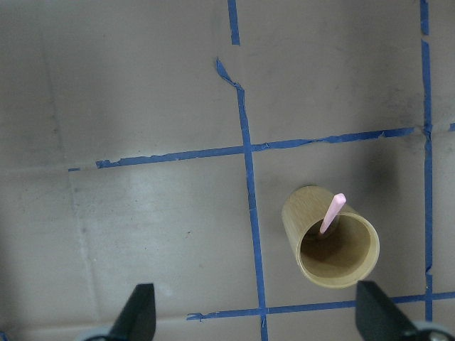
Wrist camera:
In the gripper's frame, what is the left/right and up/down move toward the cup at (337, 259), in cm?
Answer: right 11.3 cm, down 6.5 cm
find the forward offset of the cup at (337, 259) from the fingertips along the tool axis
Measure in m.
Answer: 0.216 m
